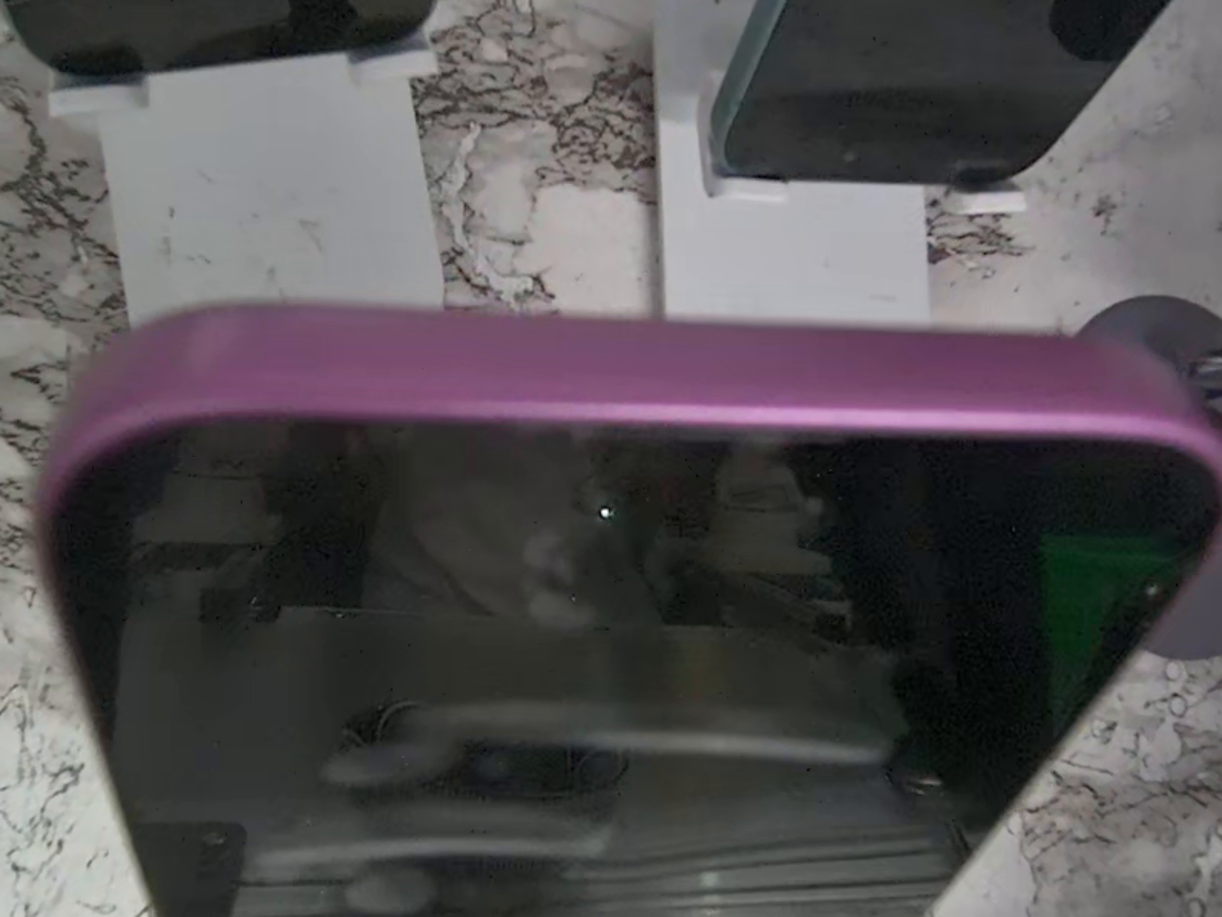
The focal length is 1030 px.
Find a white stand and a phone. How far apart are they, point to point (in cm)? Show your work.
White stand: pixel (262, 163), depth ~ 21.7 cm
Phone: pixel (589, 641), depth ~ 6.3 cm
Gap in the image plane ~ 9.0 cm
Depth gap = 21.7 - 6.3 = 15.4 cm
Distance = sqrt(gap in the image plane**2 + depth gap**2) = sqrt(9.0**2 + 15.4**2) = 17.8 cm
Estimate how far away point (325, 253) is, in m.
0.220
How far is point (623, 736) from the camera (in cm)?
7.1
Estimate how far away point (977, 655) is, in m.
0.067
